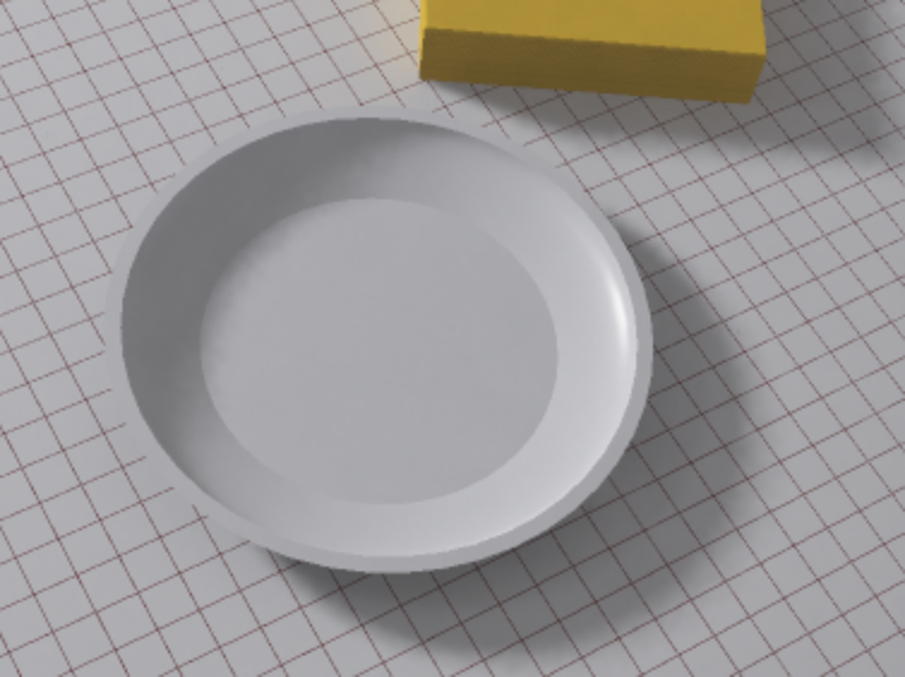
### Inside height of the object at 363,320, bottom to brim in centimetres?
1.2

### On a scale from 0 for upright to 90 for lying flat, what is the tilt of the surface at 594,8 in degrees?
90

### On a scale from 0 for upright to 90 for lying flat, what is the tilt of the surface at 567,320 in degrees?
70

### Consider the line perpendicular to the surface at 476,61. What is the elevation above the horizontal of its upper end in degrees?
0

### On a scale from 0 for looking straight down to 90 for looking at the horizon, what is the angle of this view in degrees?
32

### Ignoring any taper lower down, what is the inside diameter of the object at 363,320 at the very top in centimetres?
14.7

